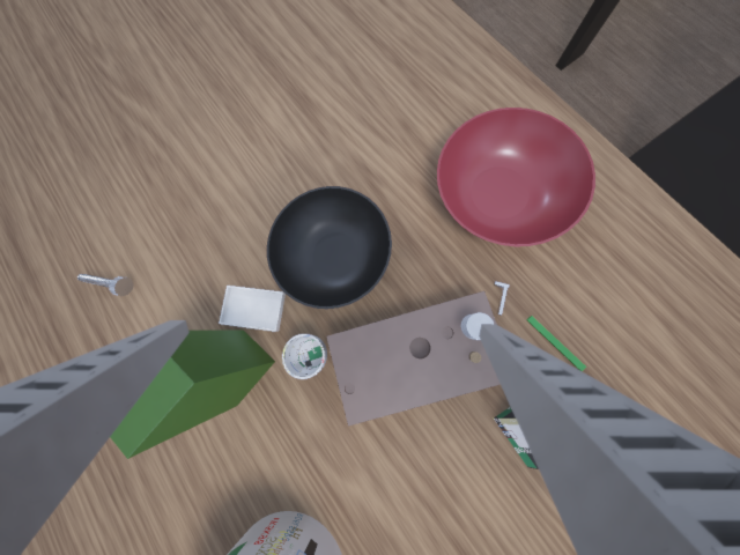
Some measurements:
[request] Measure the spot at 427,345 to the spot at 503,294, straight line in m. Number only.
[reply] 0.124
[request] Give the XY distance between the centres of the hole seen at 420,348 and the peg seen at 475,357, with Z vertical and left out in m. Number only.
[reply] 0.062
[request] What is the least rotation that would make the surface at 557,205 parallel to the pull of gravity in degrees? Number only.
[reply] 45
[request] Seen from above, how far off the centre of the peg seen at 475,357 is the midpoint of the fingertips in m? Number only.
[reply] 0.113
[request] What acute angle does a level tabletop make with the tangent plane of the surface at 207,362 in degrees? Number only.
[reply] 90
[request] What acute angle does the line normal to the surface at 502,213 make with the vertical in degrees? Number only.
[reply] 1
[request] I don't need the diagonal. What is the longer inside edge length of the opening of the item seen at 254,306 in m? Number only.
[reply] 0.080
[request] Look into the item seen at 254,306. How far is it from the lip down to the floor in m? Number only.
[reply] 0.008
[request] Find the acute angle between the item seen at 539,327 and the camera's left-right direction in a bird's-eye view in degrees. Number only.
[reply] 47
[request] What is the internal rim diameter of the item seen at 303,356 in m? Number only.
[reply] 0.049
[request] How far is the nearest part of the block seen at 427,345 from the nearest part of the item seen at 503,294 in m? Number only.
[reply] 0.017
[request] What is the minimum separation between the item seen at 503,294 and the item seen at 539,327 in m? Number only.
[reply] 0.031
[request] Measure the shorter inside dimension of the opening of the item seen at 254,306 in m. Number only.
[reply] 0.051
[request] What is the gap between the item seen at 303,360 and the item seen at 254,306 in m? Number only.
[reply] 0.033
